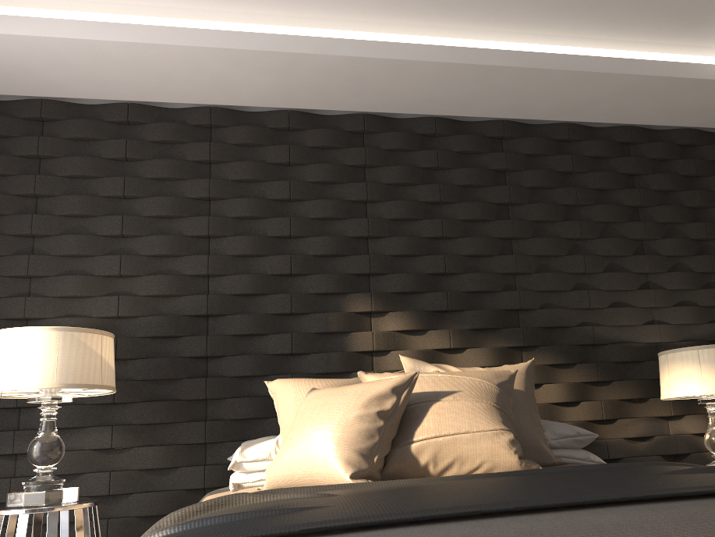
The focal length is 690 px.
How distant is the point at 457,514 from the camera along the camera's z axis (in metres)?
1.43

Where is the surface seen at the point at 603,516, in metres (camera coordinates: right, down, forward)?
(0.51, 0.52, 1.40)

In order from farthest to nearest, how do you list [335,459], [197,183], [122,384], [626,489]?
[197,183]
[122,384]
[335,459]
[626,489]

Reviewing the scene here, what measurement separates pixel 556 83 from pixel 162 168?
80.6 inches

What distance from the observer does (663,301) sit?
3.70m

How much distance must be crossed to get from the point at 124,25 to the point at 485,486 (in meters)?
2.50

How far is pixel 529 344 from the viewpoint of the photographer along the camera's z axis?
3.54 m

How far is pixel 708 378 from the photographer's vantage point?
302 cm

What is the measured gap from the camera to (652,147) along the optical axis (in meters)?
3.94

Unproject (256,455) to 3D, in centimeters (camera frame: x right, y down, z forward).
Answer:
(-40, 75, 281)

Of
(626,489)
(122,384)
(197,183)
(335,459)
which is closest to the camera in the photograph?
(626,489)

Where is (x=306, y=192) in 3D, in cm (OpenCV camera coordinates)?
(-26, -40, 361)

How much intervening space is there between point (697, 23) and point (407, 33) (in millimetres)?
1446

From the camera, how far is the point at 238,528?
1.45 m

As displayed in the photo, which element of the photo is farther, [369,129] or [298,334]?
[369,129]

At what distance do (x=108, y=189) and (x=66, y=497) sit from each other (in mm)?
1489

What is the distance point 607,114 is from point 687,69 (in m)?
0.50

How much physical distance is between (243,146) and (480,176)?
1.28 metres

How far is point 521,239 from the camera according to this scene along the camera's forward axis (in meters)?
3.72

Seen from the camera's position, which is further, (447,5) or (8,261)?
(8,261)

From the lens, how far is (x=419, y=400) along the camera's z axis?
2459mm

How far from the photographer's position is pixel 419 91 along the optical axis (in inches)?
139

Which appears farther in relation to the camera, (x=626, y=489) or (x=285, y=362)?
(x=285, y=362)
